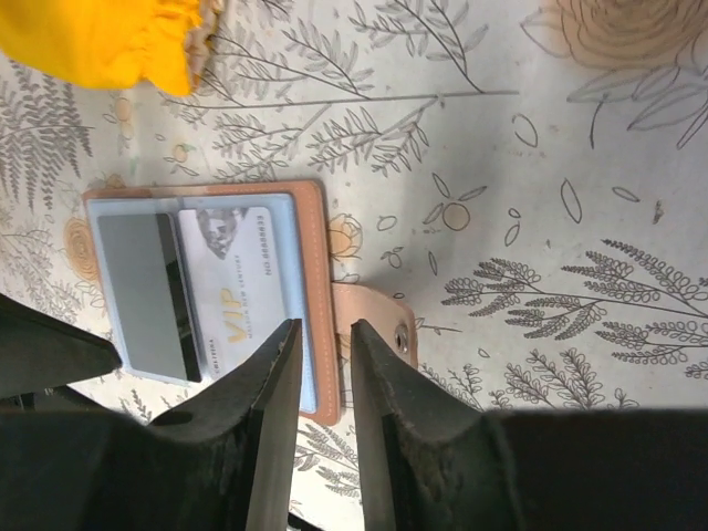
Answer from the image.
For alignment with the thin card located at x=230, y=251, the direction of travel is left.
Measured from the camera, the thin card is 207 mm away.
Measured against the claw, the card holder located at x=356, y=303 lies right.
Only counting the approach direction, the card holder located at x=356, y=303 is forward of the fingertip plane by 29 mm.
